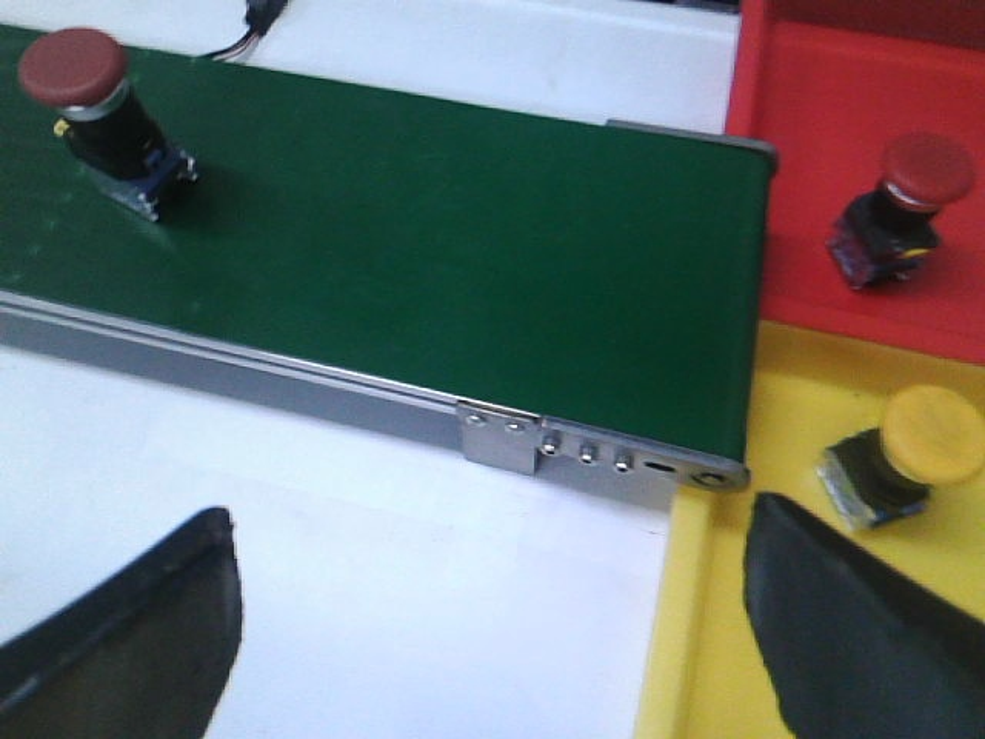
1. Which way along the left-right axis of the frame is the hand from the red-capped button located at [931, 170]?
left
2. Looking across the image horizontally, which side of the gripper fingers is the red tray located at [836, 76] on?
right
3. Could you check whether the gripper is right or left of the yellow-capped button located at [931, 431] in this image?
left
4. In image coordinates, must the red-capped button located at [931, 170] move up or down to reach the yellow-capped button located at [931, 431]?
down
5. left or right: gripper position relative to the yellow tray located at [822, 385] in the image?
left
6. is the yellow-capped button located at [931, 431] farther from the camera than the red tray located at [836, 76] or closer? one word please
closer
